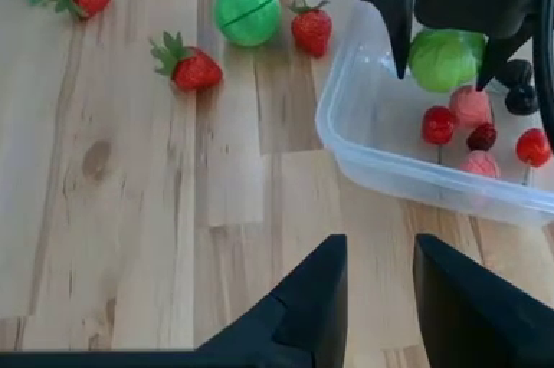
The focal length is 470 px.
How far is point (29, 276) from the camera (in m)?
0.272
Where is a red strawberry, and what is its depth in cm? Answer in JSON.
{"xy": [438, 130], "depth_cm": 32.2}
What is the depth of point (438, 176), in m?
0.257
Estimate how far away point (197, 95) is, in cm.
34.2
